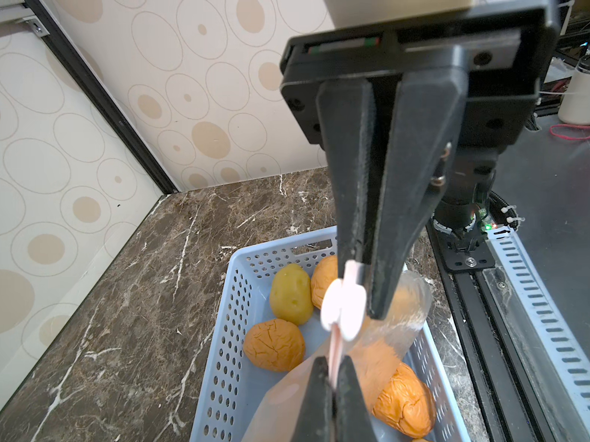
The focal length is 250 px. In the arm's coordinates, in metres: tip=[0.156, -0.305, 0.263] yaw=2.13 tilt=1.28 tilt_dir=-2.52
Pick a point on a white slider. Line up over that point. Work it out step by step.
White slider: pixel (344, 308)
Where the gripper would land: (332, 366)
Offset right in the picture ≈ 0.009 m
Offset up in the picture ≈ 0.009 m
Picture right, in the arm's axes = (cos(yaw), sin(yaw)) = (cos(2.13), sin(2.13)) = (-0.531, 0.848)
Picture up, in the arm's axes = (-sin(yaw), cos(yaw)) = (-0.848, -0.531)
Move = offset right · picture right + offset up · picture up = 0.009 · (-0.531, 0.848) + 0.009 · (-0.848, -0.531) = (-0.012, 0.003) m
Target = tip + move = (0.156, -0.305) + (-0.012, 0.003) = (0.144, -0.302) m
Distance to move = √((-0.012)² + 0.003²) = 0.012 m
Already lined up (within 0.02 m)? 0.012 < 0.02, so yes
